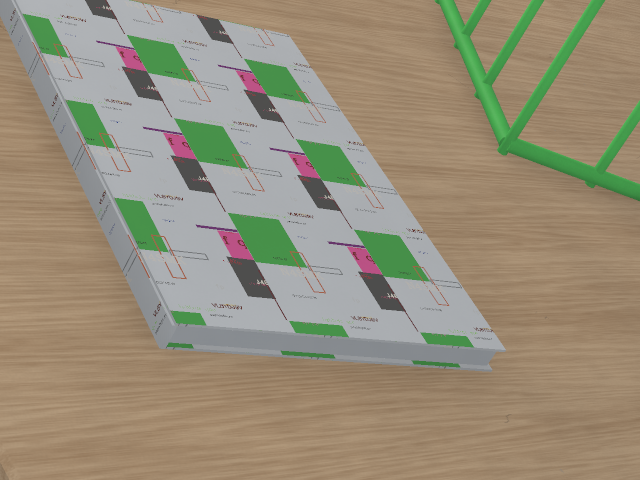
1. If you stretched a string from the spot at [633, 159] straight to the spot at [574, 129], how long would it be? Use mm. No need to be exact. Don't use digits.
Thirty-four millimetres
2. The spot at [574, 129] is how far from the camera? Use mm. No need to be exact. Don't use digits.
Seven hundred seventy-nine millimetres
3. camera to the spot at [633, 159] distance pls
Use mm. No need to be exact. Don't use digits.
Seven hundred eighty-four millimetres
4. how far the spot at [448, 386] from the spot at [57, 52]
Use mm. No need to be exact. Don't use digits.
One hundred eighty-seven millimetres
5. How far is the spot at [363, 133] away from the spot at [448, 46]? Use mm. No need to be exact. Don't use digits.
One hundred forty-five millimetres
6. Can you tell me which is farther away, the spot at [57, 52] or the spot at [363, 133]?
The spot at [363, 133]
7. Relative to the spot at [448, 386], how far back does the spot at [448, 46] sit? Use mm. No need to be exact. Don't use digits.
Two hundred fifty-five millimetres
